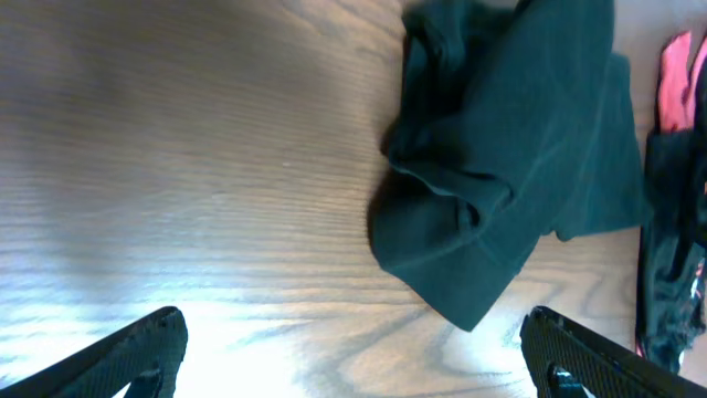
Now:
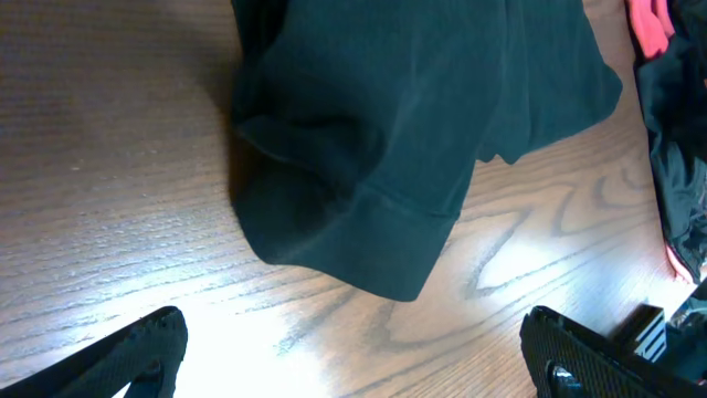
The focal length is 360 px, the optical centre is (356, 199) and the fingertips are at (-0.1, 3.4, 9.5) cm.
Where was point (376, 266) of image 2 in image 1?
[453, 292]
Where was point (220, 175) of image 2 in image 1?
[365, 193]
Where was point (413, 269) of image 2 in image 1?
[479, 302]
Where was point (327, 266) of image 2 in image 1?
[416, 284]
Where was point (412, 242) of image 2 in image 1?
[486, 281]
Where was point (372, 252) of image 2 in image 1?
[455, 280]
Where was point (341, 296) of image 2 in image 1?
[417, 312]
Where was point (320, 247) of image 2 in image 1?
[420, 267]
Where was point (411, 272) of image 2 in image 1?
[476, 304]
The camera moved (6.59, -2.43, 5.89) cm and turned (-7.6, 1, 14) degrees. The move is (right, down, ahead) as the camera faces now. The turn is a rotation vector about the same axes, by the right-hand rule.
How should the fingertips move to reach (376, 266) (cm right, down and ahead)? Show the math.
In image 1: (453, 292)
Lens distortion: small
With the camera's turn undone = (453, 292) rotated by (7.6, -1, -14) degrees = (458, 218)
Disparity in x = 458 - 376 = 82 px
Pixels from centre = 458 - 356 = 102 px
Depth = (focal length * move right - pixels from centre * move ahead) / disparity = (360 * 6.59 - 102 * 5.89) / 82 = (2372.4 - 600.78) / 82 = 1771.62 / 82 = 21.6 cm
Right of the camera = (x - centre x) * depth / focal length = (376 - 356) * 21.6 / 360 = 1.2 cm
Down from the camera = (y - centre y) * depth / focal length = (266 - 199) * 21.6 / 360 = 4.0 cm
Offset = (right, down, depth) - fingertips = (1.2, 4.0, 21.6) - (-0.1, 3.4, 9.5) = (1.3, 0.6, 12.1) cm
Is that point where the fingertips would close? no
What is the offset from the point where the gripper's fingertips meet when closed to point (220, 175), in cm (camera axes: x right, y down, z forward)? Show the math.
In image 1: (365, 193)
Lens distortion: small
With the camera's turn undone = (365, 193) rotated by (7.6, -1, -14) degrees = (351, 144)
Disparity in x = 351 - 220 = 131 px
Pixels from centre = 351 - 356 = -5 px
Depth = (focal length * move right - pixels from centre * move ahead) / disparity = (360 * 6.59 - (-5) * 5.89) / 131 = (2372.4 - (-29.45)) / 131 = 2401.85 / 131 = 18.3 cm
Right of the camera = (x - centre x) * depth / focal length = (220 - 356) * 18.3 / 360 = -6.9 cm
Down from the camera = (y - centre y) * depth / focal length = (175 - 199) * 18.3 / 360 = -1.2 cm
Offset = (right, down, depth) - fingertips = (-6.9, -1.2, 18.3) - (-0.1, 3.4, 9.5) = (-6.8, -4.6, 8.8) cm
Is that point where the fingertips would close? no
